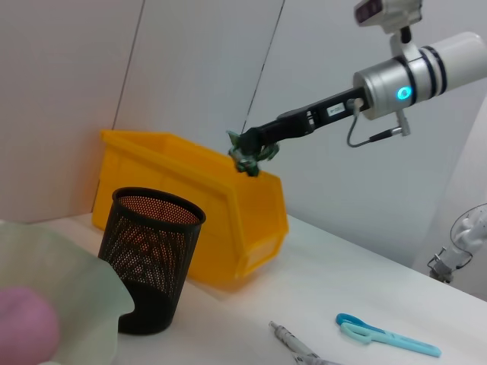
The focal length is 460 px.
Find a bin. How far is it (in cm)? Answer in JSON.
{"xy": [228, 228], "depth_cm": 47.7}
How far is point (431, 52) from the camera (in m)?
0.475
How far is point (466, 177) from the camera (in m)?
2.395
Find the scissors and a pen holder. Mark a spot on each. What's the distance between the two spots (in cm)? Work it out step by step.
Scissors: pixel (385, 335), depth: about 51.6 cm
Pen holder: pixel (151, 258), depth: about 37.8 cm
Difference across the image: about 25.6 cm
Depth difference = 51.6 - 37.8 = 13.8 cm
Total distance = sqrt(difference across the image^2 + depth difference^2) = sqrt(25.6^2 + 13.8^2) = 29.1 cm
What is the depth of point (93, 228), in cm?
55.8
